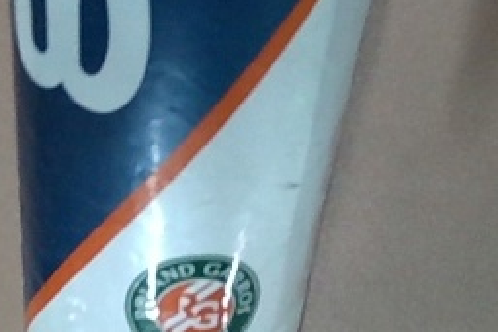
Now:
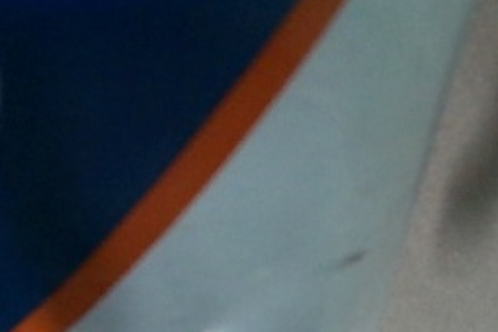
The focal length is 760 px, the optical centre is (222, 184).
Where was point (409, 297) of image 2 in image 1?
[332, 306]
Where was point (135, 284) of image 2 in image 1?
[186, 177]
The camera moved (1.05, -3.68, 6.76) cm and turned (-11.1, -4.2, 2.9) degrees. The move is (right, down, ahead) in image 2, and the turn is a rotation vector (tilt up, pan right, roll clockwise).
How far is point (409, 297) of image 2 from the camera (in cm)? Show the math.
Same point in image 1: (332, 306)
Lens distortion: small
Without the rotation = (332, 306) rotated by (11.1, 4.2, -2.9) degrees = (390, 151)
Parallax in y = 151 - 297 = -146 px
Pixels from centre = 151 - 184 = -33 px
Depth = (focal length * move down - pixels from centre * move ahead) / parallax = (760 * (-3.68) - (-33) * 6.76) / (-146) = (-2796.8 - (-223.08)) / (-146) = -2573.72 / (-146) = 17.6 cm
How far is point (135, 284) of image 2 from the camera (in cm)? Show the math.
Same point in image 1: (186, 177)
Lens distortion: small
Without the rotation = (186, 177) rotated by (11.1, 4.2, -2.9) degrees = (238, 28)
Parallax in y = 28 - 284 = -256 px
Pixels from centre = 28 - 184 = -156 px
Depth = (focal length * move down - pixels from centre * move ahead) / parallax = (760 * (-3.68) - (-156) * 6.76) / (-256) = (-2796.8 - (-1054.56)) / (-256) = -1742.24 / (-256) = 6.8 cm
